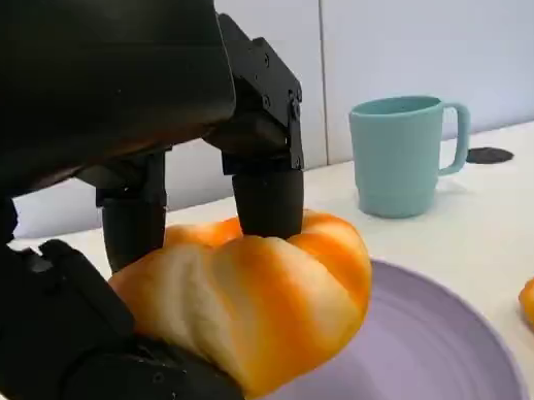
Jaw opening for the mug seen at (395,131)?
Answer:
roughly 10.1cm
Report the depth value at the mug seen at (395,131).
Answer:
It's roughly 32.6cm from the lens.
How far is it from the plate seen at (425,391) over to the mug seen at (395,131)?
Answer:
That's roughly 20.4cm.
